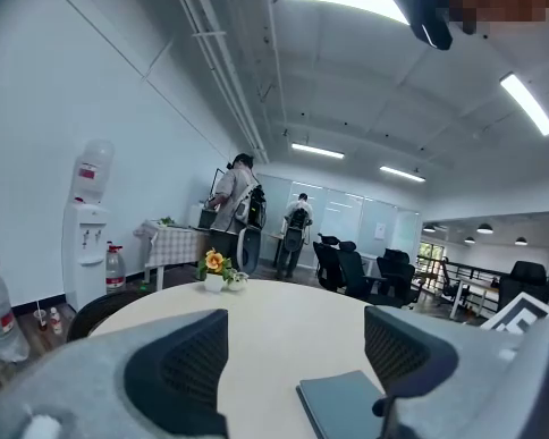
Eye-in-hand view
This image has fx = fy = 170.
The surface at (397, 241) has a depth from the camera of 432.3 cm.
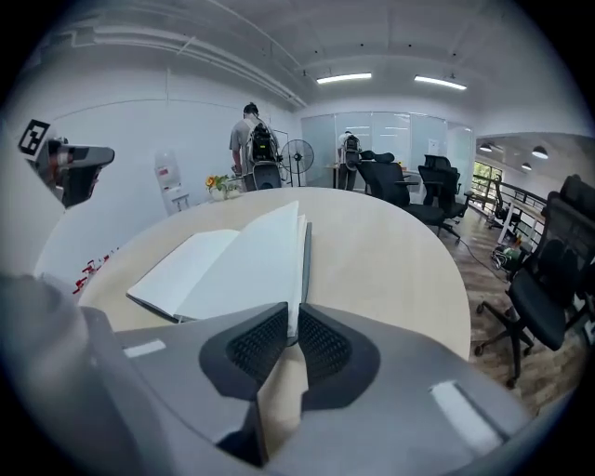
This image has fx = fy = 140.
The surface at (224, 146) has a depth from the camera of 203.0 cm.
